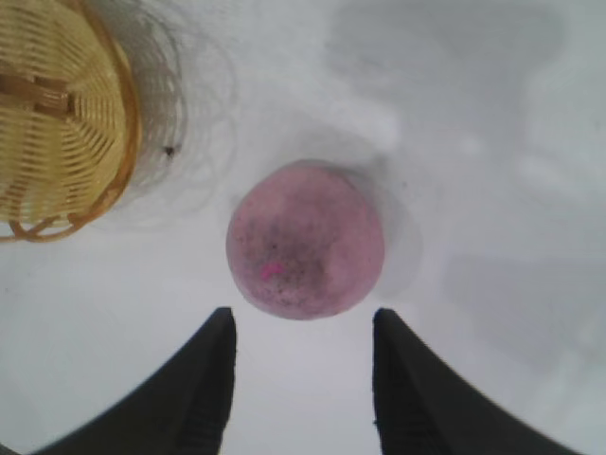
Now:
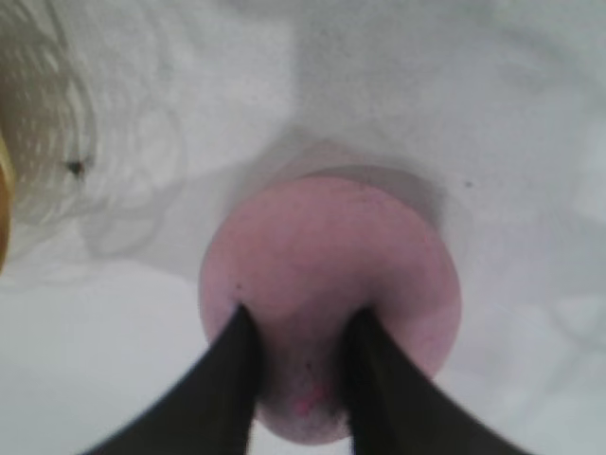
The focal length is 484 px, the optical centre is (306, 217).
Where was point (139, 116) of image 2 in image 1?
[214, 122]
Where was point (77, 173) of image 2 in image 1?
[169, 155]
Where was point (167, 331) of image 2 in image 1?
[203, 273]
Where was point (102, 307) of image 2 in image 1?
[164, 250]
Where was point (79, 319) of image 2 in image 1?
[147, 257]
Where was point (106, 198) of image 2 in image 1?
[183, 173]
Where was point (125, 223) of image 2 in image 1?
[191, 191]
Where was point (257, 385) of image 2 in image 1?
on the gripper
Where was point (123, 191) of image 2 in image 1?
[194, 170]
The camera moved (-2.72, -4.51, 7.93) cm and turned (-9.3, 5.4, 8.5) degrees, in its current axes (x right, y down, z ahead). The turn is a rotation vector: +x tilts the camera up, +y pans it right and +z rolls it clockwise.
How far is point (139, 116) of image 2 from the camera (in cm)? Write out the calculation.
Same point in image 1: (214, 122)
Lens distortion: small
Without the rotation = (214, 122) rotated by (9.3, -5.4, -8.5) degrees = (140, 53)
Shift in y = 53 − 116 = -63 px
Pixels from centre = 53 − 217 = -164 px
Depth = (focal length × move down − pixels from centre × move ahead) / shift = (484 × (-4.51) − (-164) × 7.93) / (-63) = (-2182.84 − (-1300.52)) / (-63) = -882.32 / (-63) = 14.0 cm
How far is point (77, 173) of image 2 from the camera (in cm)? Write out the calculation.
Same point in image 1: (169, 155)
Lens distortion: small
Without the rotation = (169, 155) rotated by (9.3, -5.4, -8.5) degrees = (99, 96)
Shift in y = 96 − 173 = -77 px
Pixels from centre = 96 − 217 = -121 px
Depth = (focal length × move down − pixels from centre × move ahead) / shift = (484 × (-4.51) − (-121) × 7.93) / (-77) = (-2182.84 − (-959.53)) / (-77) = -1223.31 / (-77) = 15.9 cm
